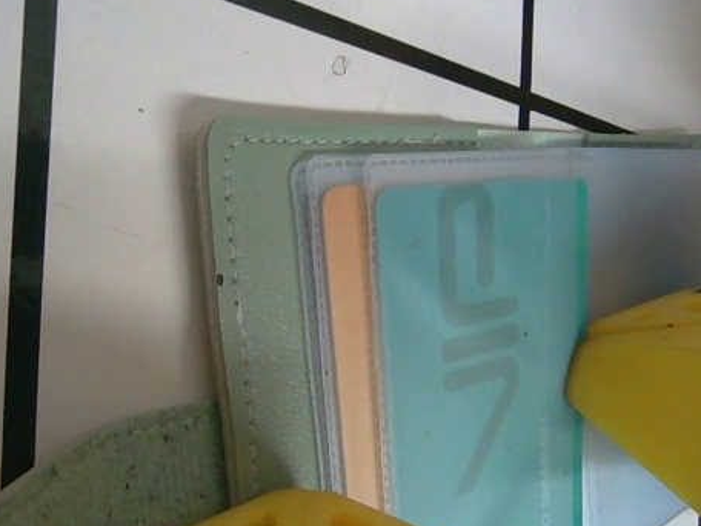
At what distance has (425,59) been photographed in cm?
11.9

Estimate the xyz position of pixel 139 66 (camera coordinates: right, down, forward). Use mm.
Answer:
(-29, -27, 83)

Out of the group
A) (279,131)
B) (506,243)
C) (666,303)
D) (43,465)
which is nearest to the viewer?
(43,465)

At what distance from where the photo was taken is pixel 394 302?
0.331ft

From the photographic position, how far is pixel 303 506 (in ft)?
0.269

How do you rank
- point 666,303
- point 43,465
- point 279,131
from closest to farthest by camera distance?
point 43,465 → point 279,131 → point 666,303

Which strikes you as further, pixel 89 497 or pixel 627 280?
pixel 627 280

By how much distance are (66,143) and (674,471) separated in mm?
116

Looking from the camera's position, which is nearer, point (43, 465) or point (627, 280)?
point (43, 465)

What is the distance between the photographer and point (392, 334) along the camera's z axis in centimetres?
10.0

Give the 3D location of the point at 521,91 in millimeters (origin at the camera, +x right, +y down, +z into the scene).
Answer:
(37, -37, 138)

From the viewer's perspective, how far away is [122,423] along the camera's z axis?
0.079 metres

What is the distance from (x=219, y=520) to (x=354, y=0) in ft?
0.285

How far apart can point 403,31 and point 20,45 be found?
0.067 metres

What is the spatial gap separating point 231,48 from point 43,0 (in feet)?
0.088

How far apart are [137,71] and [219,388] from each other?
4.6 centimetres

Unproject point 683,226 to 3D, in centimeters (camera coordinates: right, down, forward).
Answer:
(9.1, -1.0, 17.5)

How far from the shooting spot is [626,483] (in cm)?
15.1

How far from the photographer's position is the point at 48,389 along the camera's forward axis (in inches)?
2.90

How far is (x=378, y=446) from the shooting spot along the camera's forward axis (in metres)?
0.099

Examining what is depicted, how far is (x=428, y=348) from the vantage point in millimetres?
105

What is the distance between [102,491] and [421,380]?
54 mm

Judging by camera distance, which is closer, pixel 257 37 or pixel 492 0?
pixel 257 37
